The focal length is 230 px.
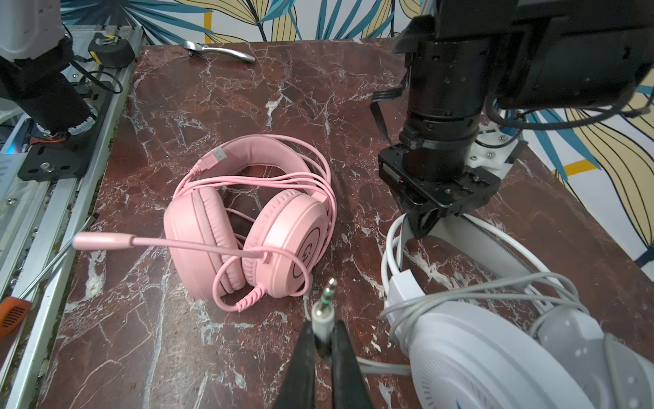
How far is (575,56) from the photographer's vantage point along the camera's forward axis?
13.5cm

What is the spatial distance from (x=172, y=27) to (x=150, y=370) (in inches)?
25.84

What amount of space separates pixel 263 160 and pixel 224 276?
7.08 inches

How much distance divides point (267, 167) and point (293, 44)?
361mm

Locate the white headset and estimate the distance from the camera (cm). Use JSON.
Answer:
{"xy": [478, 357], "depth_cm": 12.9}

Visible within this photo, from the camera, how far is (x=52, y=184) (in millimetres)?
309

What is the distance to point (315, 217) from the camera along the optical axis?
211 mm

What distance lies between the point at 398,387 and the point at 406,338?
0.301ft

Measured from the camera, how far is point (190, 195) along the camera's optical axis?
0.21m

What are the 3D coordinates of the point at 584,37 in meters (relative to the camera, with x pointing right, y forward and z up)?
(0.151, 0.132, 0.087)

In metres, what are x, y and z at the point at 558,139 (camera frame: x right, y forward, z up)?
(0.425, 0.410, 0.101)

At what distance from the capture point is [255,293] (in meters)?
0.20

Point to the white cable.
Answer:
[385, 257]

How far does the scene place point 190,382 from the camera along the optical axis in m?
0.22

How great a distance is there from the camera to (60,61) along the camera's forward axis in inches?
10.66

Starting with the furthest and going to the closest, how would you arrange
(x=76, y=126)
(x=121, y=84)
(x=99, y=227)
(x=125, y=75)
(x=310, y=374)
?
1. (x=125, y=75)
2. (x=121, y=84)
3. (x=76, y=126)
4. (x=99, y=227)
5. (x=310, y=374)

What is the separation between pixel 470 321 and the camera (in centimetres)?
14.0

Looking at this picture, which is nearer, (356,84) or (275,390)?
(275,390)

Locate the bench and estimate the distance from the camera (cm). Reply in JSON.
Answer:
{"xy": [212, 106], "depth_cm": 41.6}

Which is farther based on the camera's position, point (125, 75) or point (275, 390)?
point (125, 75)

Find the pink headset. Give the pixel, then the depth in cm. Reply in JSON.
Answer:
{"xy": [290, 240], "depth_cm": 19.0}
